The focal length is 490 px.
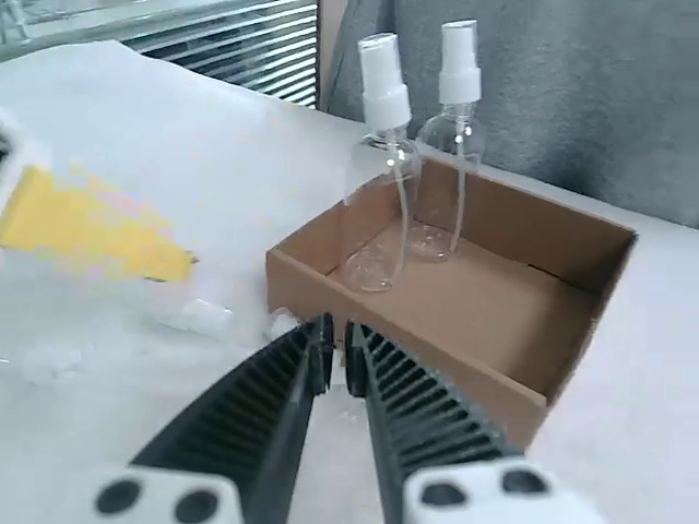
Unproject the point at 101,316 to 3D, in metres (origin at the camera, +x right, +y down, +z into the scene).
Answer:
(-0.147, 0.031, 0.284)

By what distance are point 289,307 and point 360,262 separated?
0.263 ft

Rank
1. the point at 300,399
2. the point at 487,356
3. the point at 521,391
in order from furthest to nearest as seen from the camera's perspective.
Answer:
1. the point at 487,356
2. the point at 521,391
3. the point at 300,399

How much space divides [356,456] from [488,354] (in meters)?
0.102

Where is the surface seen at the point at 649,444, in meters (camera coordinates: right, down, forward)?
(0.150, 0.094, 0.255)

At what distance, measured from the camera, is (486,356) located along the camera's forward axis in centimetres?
28.7

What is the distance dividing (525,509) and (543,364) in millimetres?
233

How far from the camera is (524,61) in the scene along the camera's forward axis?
0.446 m

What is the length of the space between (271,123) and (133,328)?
0.295 m

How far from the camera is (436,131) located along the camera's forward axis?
29.8cm

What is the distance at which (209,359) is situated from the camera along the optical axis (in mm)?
267

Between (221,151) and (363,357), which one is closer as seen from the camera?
(363,357)

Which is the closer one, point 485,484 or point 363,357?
point 485,484

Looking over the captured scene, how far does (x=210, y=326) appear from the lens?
285 millimetres

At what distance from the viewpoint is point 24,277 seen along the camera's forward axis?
0.989 ft

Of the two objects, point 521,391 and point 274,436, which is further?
point 521,391

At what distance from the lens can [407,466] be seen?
0.082 meters

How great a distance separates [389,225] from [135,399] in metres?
0.198

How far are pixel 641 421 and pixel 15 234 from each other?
294 mm

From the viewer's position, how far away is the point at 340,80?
0.568m

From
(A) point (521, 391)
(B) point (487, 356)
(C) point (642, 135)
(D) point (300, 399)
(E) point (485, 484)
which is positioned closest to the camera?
(E) point (485, 484)

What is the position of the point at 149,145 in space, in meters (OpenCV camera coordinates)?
(-0.188, -0.105, 0.445)

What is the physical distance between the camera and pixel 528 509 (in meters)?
0.070
